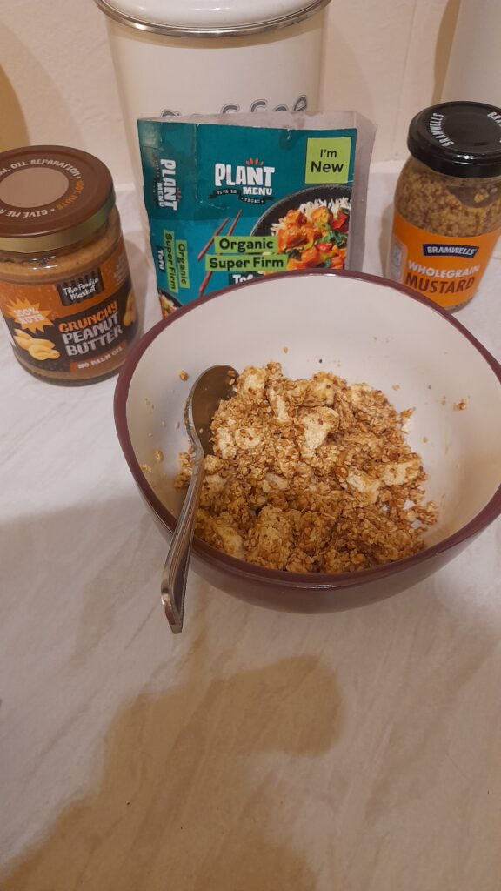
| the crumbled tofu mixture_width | 5.8 in. |
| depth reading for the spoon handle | 14.2 in. |
